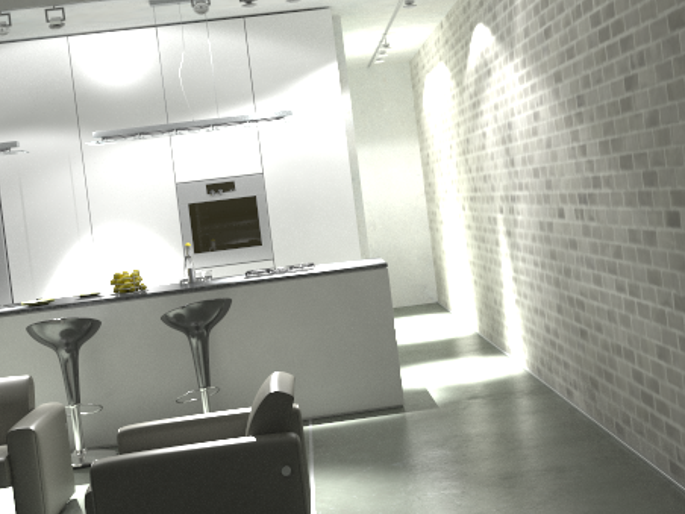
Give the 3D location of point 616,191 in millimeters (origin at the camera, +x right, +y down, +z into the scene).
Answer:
(1331, -316, 6459)

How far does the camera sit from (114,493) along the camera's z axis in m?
5.41

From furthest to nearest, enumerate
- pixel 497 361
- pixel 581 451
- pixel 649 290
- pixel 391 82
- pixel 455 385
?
pixel 391 82 → pixel 497 361 → pixel 455 385 → pixel 581 451 → pixel 649 290

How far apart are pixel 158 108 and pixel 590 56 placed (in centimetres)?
501

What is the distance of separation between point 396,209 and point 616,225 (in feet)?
33.2

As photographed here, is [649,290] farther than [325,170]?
No

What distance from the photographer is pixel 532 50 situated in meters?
8.18

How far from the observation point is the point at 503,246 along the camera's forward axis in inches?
412

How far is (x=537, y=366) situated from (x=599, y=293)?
8.17ft

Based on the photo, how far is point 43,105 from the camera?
426 inches

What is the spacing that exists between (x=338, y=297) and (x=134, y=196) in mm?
2569

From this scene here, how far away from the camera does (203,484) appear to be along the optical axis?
213 inches

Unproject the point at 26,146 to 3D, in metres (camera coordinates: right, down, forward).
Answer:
(-2.50, -0.88, 10.83)

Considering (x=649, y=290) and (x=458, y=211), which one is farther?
(x=458, y=211)

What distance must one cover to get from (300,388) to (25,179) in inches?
127

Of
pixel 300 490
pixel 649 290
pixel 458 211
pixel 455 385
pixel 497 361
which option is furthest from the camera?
pixel 458 211

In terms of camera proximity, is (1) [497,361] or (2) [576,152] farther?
(1) [497,361]

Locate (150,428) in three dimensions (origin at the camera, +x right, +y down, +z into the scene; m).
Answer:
(-0.87, 0.77, 6.21)

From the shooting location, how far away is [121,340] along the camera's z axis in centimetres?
902

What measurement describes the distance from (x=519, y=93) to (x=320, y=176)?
2.48m

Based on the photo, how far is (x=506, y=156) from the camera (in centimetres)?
974

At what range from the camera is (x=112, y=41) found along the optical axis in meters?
10.8

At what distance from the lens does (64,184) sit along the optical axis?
1085cm
